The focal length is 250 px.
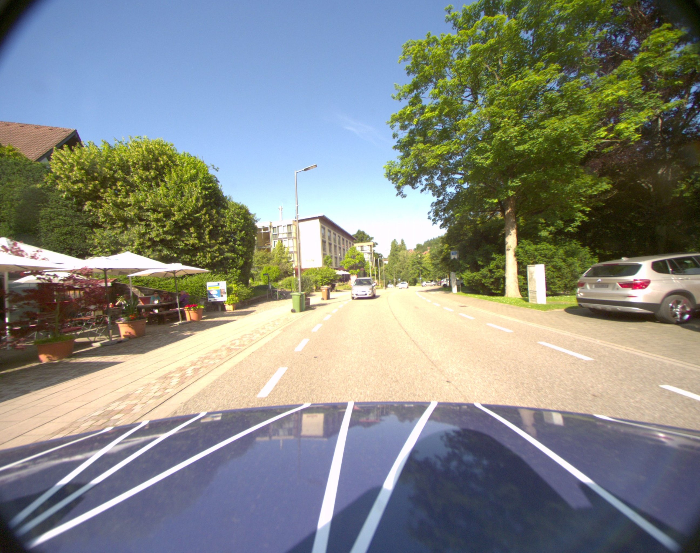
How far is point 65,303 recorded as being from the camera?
235 inches

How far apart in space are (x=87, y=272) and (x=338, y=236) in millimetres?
59285

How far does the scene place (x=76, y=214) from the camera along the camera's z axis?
13107mm

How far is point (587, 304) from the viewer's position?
6.95 m

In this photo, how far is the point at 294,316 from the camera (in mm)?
10929

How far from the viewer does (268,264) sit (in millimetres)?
36556

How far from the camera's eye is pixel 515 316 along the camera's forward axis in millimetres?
9020

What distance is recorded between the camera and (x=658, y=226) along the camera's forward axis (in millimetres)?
18541

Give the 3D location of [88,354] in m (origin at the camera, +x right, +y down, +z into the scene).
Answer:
(-6.73, 1.92, 6.29)

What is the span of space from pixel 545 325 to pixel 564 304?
451 centimetres

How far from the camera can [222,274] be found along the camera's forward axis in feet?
49.6

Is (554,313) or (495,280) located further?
(495,280)

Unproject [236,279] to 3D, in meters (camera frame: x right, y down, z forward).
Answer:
(-7.18, 0.02, 15.42)

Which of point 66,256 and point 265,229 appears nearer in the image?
point 66,256

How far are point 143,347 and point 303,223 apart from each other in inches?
1827

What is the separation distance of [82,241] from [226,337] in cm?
1136

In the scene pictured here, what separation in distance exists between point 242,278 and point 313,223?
35966mm

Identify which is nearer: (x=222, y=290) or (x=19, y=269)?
(x=19, y=269)

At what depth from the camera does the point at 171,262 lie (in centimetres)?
1399

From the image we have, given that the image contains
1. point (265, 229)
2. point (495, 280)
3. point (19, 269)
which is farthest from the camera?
point (265, 229)

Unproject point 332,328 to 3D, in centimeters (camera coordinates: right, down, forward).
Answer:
(-64, 163, 812)

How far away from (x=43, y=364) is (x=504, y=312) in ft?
44.4

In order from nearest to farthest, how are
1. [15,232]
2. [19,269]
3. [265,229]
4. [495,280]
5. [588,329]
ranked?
[19,269], [588,329], [15,232], [495,280], [265,229]
